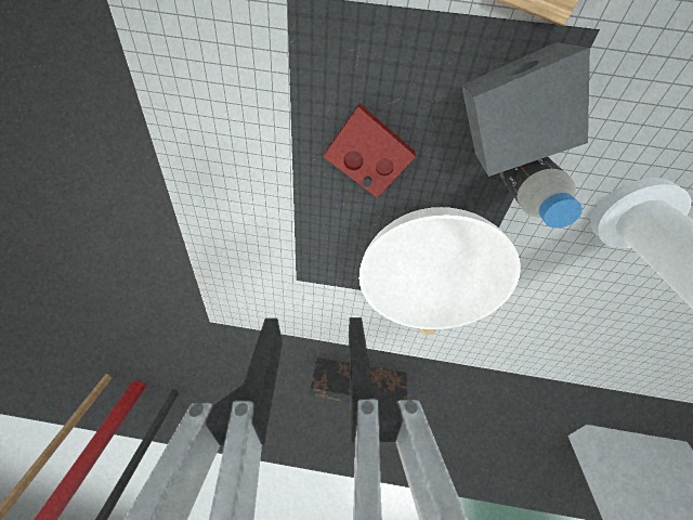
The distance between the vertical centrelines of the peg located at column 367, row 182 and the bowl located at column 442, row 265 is 5.5 inches.
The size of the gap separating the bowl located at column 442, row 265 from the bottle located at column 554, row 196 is 1.1 inches.
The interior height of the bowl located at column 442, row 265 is 3.1 inches.
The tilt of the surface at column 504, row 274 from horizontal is 72°.
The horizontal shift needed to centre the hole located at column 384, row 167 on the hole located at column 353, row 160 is 1.5 inches.
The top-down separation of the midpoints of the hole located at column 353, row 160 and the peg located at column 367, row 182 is 1.2 inches.
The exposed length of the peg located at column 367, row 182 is 0.3 inches.
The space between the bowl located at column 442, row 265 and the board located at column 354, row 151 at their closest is 1.5 inches.
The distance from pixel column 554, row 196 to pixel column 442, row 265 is 8.0 inches.
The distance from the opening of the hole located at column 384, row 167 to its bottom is 0.2 inches.
